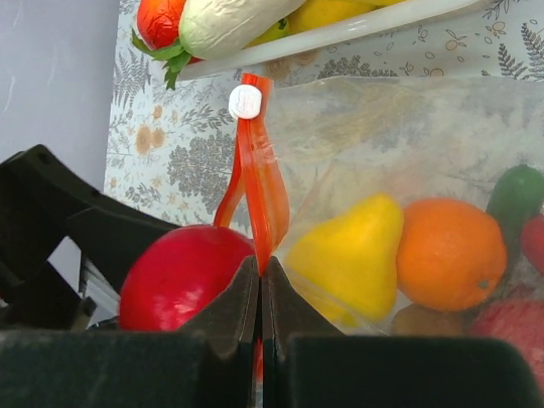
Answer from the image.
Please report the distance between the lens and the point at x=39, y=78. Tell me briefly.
About 0.640 m.

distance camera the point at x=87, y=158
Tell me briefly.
0.727 m from the camera.

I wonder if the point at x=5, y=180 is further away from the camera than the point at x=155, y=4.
no

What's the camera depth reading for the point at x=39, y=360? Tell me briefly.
0.032 m, roughly.

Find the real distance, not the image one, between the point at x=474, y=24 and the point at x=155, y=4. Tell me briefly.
Estimated: 0.259 m.

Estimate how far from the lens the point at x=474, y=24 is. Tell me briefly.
It's roughly 0.310 m from the lens.

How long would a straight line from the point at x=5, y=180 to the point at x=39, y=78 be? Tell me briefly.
It's about 0.545 m.

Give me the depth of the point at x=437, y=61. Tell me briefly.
That's 0.329 m.

